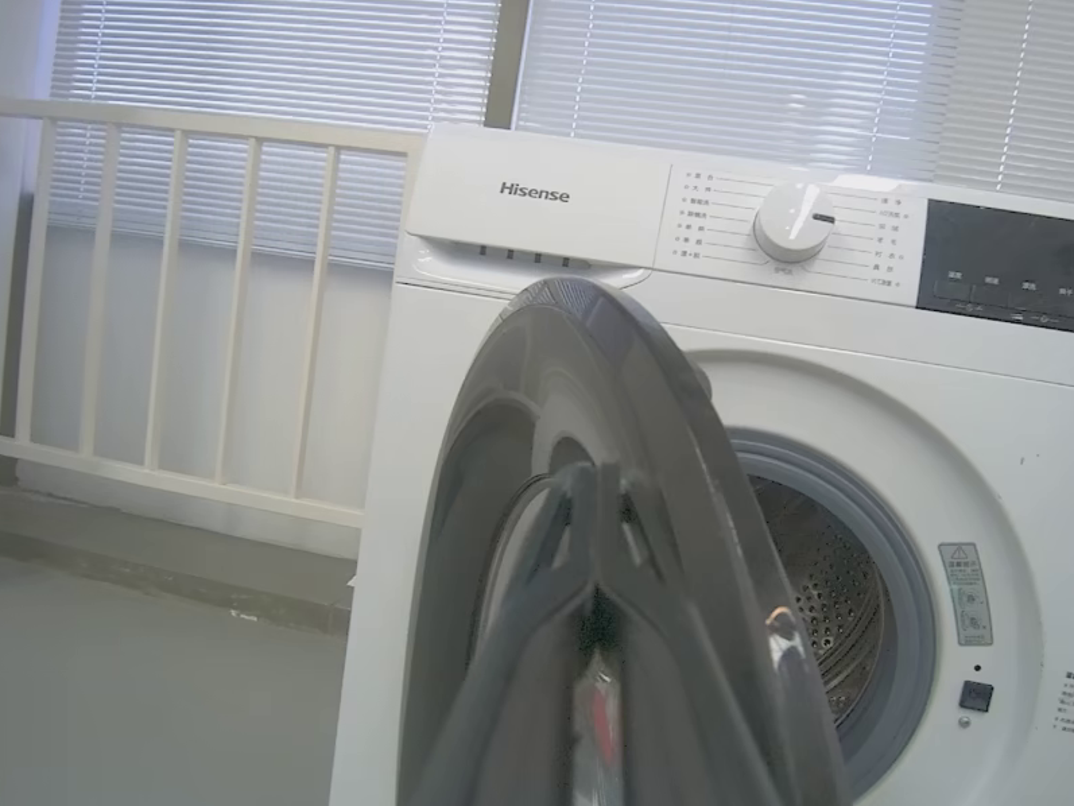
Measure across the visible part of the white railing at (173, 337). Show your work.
Actual size ~ 72.4 cm
Edges: (161, 490), (192, 112)
Apparent size = sqrt((192 - 161)**2 + (490 - 112)**2) = 379 px
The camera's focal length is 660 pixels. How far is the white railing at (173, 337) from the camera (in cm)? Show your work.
Distance from the camera = focal length * actual size / apparent size = 660 * 72.4 / 379 = 126.1 cm
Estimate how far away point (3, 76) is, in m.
1.22
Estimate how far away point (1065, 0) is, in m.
1.13
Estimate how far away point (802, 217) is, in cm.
44.4
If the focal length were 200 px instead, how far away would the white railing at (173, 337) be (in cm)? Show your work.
Distance from the camera = focal length * actual size / apparent size = 200 * 72.4 / 379 = 38.2 cm
